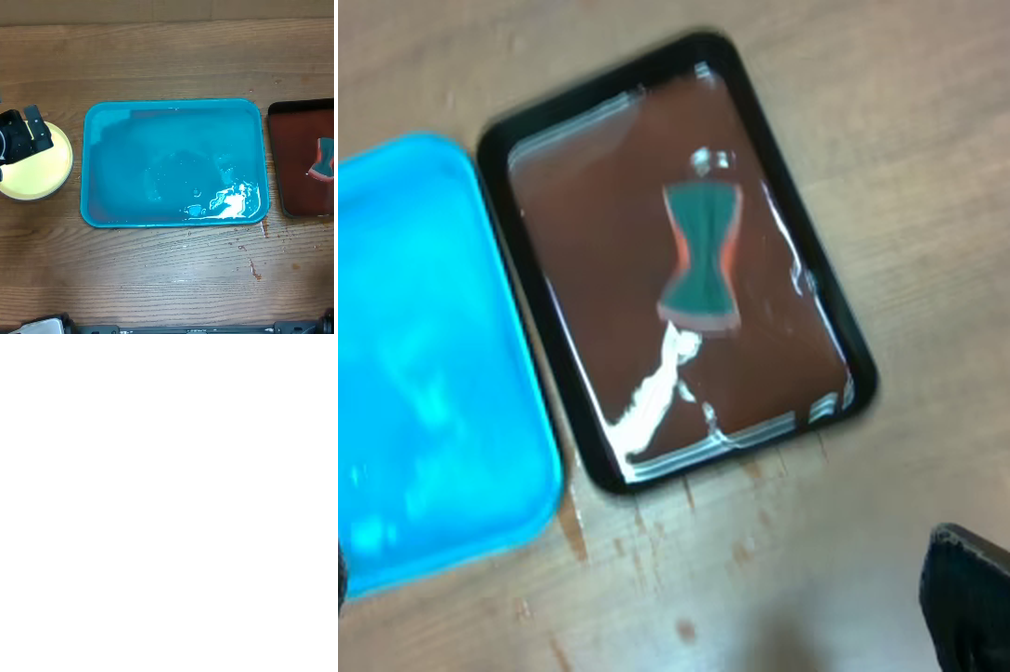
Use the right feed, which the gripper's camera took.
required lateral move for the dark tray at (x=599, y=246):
left
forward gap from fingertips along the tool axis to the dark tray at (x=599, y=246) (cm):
34.5
